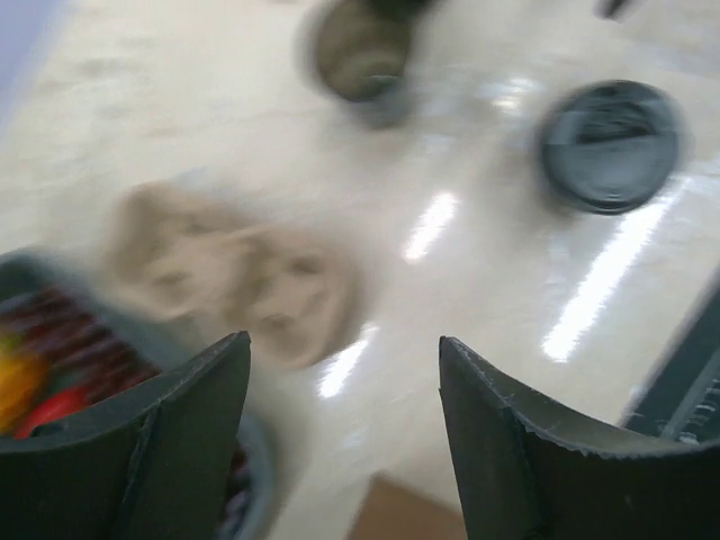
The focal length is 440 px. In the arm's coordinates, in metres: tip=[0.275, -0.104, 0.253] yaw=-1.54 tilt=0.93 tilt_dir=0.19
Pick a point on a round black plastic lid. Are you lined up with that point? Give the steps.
Round black plastic lid: pixel (609, 143)
Where the gripper would land if lowered vertically: (410, 322)
Error right in the image: about 0.137 m
Error up in the image: about 0.117 m
Image right, in the arm's axes = (cos(yaw), sin(yaw)) = (cos(-1.54), sin(-1.54)) = (0.031, -1.000)
Image up, in the arm's axes = (-sin(yaw), cos(yaw)) = (1.000, 0.031)
Move = error right * image right + error up * image up = 0.137 * (0.031, -1.000) + 0.117 * (1.000, 0.031) = (0.121, -0.133) m
Goal = tip + move = (0.275, -0.104) + (0.121, -0.133) = (0.396, -0.237) m
Distance to move = sqrt(0.121^2 + (-0.133)^2) = 0.180 m
Lined up (within 0.02 m)? 0.180 >= 0.02, so no
